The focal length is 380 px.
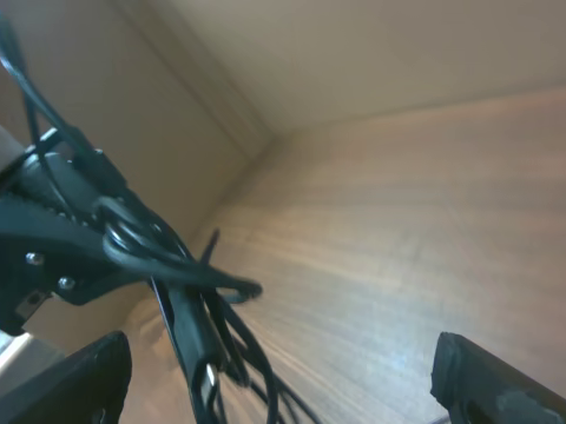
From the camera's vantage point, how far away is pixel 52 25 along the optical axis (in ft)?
2.69

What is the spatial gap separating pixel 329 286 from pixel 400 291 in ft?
0.38

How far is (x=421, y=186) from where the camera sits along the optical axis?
589 millimetres

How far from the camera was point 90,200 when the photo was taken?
0.17m

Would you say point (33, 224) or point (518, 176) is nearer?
point (33, 224)

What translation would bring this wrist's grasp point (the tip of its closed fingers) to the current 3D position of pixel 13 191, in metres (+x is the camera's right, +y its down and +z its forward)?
(-0.124, -0.044, 0.081)

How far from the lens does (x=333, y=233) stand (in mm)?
648

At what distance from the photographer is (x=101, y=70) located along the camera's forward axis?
876 mm

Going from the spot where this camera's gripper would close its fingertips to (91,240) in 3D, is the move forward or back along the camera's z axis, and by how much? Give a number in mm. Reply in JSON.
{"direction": "forward", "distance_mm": 64}

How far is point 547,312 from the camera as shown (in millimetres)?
359

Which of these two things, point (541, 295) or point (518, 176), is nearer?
point (541, 295)

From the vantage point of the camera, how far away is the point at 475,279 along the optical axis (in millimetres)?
428

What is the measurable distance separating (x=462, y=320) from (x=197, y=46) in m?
0.89

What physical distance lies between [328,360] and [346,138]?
517mm

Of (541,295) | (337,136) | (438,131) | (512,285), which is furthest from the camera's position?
(337,136)

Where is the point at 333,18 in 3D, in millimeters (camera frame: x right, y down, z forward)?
(92, -352, 689)

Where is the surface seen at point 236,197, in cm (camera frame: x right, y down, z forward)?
(-12.1, -3.9, 101.1)

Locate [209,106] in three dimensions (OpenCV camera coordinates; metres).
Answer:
(-0.194, -0.279, 1.014)

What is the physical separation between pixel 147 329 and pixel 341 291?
1.611 feet

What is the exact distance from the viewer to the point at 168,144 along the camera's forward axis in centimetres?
96.7

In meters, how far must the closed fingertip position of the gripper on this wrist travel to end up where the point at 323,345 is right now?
0.43

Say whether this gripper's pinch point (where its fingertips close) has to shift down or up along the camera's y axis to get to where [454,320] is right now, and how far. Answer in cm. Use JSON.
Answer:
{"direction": "down", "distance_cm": 8.4}

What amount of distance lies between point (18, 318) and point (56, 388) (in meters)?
0.16

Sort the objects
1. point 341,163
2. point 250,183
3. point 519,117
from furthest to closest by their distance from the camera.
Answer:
point 250,183, point 341,163, point 519,117

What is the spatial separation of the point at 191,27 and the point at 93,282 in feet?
2.99

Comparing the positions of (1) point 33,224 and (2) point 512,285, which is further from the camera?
(2) point 512,285

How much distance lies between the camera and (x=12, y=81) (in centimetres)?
79.1
